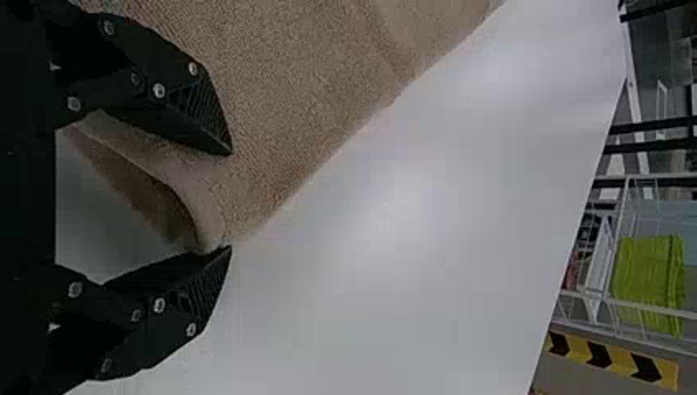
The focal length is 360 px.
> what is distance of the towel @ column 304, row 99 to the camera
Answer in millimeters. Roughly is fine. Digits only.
231
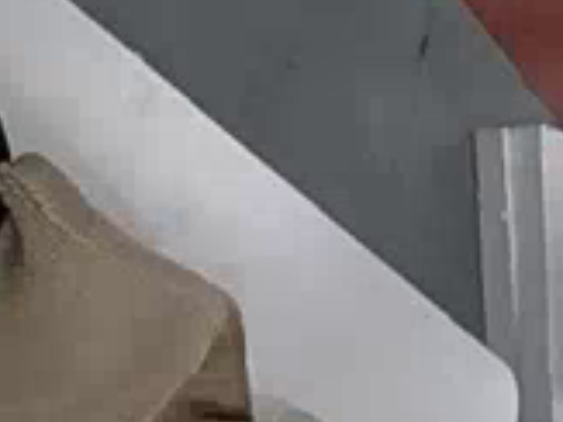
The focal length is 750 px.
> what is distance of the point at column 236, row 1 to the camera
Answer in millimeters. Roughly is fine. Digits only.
1669
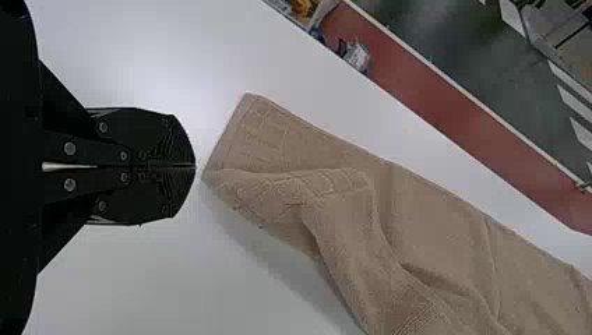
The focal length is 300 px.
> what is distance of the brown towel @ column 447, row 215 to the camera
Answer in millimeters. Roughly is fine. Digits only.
425
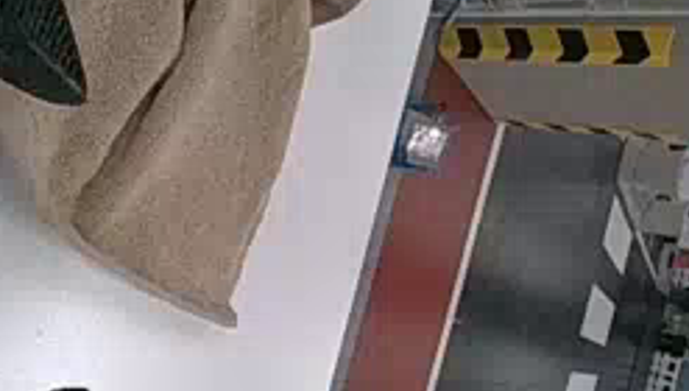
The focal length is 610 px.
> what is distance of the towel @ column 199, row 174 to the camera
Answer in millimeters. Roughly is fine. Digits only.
356
